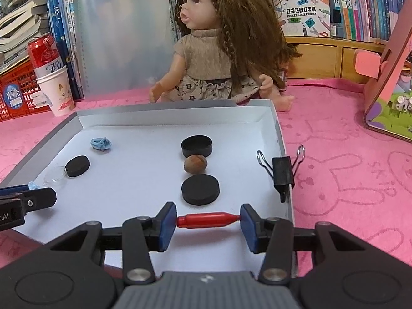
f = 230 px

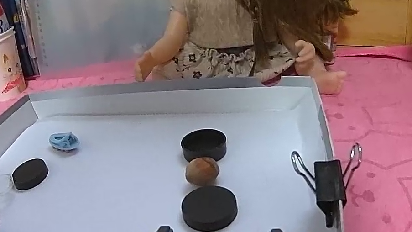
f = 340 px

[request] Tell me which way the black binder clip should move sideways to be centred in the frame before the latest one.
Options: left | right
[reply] left
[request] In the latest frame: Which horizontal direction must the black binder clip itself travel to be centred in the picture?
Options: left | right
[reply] left
